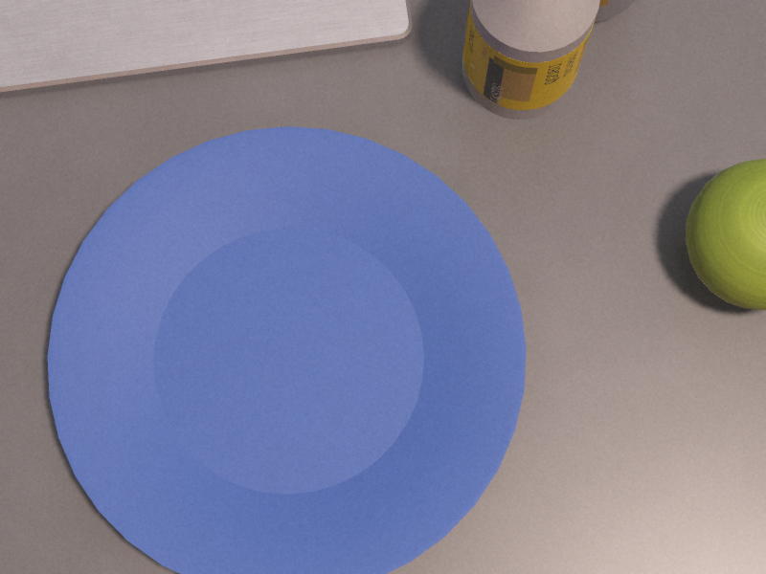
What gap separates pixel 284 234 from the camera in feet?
2.53

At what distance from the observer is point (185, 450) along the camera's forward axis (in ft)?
2.44

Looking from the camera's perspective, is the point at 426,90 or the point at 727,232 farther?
the point at 426,90

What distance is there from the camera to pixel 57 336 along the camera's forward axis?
29.28 inches

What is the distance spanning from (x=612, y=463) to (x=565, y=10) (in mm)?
234

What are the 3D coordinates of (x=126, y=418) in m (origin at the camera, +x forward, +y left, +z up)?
(0.742, 0.132, -0.068)

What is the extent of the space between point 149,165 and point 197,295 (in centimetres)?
7.9

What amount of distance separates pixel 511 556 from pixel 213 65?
0.31 metres

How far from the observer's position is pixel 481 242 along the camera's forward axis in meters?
0.76

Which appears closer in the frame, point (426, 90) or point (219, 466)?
point (219, 466)

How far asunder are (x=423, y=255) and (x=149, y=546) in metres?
0.21

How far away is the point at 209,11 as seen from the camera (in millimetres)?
792

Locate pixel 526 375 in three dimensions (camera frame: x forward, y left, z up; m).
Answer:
(0.756, -0.075, -0.047)

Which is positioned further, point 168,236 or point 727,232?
point 168,236

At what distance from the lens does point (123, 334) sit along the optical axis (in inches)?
29.62

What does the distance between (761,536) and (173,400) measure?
312 mm

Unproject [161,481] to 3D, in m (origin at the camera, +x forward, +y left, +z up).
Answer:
(0.733, 0.113, -0.100)

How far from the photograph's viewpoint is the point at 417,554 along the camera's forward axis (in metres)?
0.72

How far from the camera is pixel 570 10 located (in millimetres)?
686

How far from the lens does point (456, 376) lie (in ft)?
2.45

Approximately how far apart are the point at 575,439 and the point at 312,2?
27.9 centimetres
